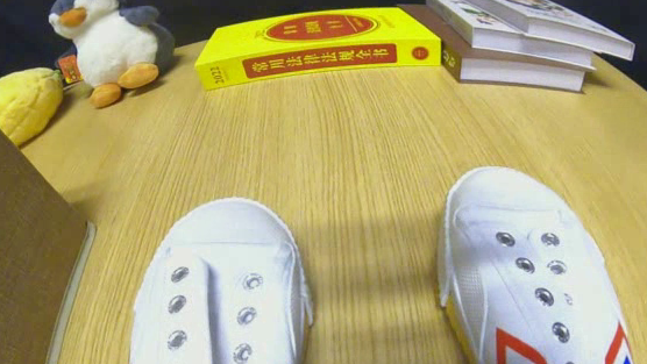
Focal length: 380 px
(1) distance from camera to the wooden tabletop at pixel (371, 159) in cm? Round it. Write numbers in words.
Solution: twenty-nine centimetres
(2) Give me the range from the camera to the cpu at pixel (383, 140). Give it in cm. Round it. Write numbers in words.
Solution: not found
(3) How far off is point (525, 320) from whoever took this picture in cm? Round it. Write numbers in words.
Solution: thirteen centimetres
